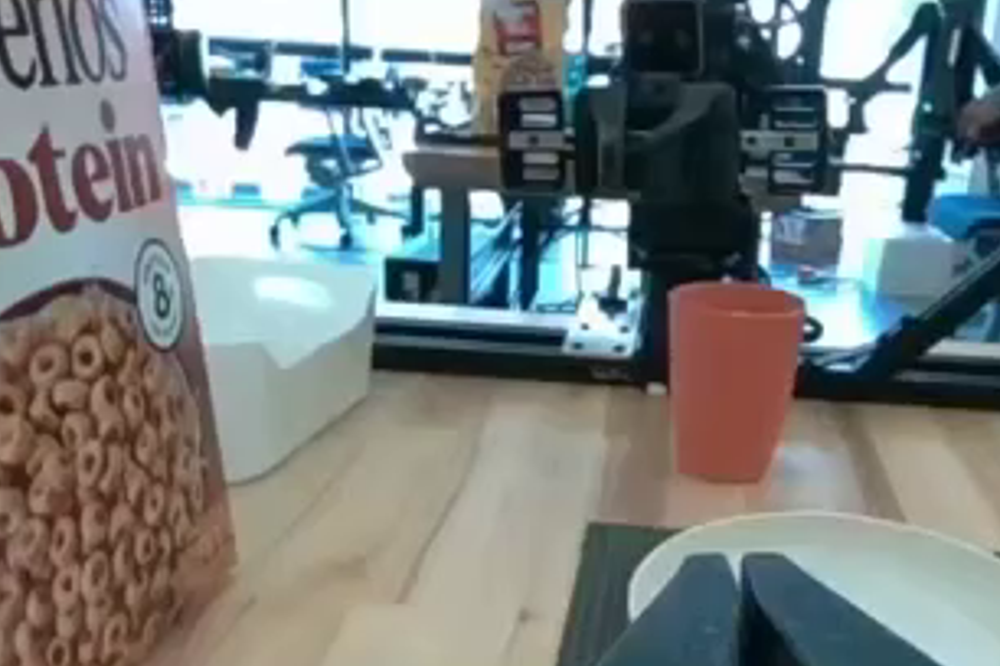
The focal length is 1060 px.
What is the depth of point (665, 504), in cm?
57.7
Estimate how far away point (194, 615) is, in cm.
43.7
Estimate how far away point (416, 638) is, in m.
0.44
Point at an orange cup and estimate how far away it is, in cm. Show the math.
Pixel: (733, 321)
Opposite edges: (736, 285), (736, 481)
Size in the image = 481 - 285 = 196 px
Real size ~ 11.4 cm
Distance = focal length * real size / size in the image = 1060 * 11.4 / 196 = 61.7 cm
